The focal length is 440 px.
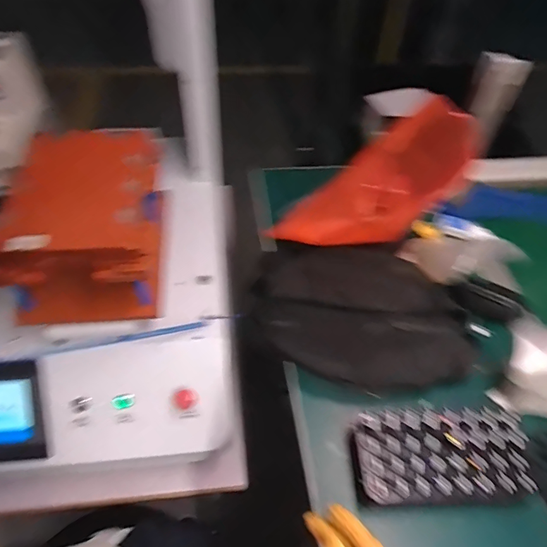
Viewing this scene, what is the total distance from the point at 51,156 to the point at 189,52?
0.278 m

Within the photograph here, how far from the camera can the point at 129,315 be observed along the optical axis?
1.979 feet

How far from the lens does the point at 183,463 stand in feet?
2.174

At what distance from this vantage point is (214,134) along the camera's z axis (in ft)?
2.800

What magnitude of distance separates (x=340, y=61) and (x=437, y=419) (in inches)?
76.40

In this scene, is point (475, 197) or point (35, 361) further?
point (475, 197)

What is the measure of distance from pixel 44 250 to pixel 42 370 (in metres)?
0.193

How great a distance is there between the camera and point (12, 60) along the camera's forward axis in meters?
0.641

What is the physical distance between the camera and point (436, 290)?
0.645 m

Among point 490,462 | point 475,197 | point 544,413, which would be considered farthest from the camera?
point 475,197

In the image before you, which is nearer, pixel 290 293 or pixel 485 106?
pixel 290 293

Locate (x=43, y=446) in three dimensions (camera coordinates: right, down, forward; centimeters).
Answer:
(-32.7, 24.6, 61.1)

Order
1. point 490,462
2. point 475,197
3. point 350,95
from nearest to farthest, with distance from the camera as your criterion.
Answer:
point 490,462, point 475,197, point 350,95

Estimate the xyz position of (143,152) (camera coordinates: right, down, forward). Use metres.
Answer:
(-0.185, -0.171, 0.643)

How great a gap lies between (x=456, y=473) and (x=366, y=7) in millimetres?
1929

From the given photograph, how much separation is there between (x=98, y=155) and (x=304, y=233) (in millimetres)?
314

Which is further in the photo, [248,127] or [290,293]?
[248,127]

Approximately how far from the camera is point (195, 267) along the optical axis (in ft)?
2.382

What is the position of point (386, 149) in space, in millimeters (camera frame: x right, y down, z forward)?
(144, -156, 571)

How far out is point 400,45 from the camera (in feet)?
5.989

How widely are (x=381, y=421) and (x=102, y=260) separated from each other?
0.379 m

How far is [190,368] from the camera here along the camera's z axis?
2.089 ft

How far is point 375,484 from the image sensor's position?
0.461 metres
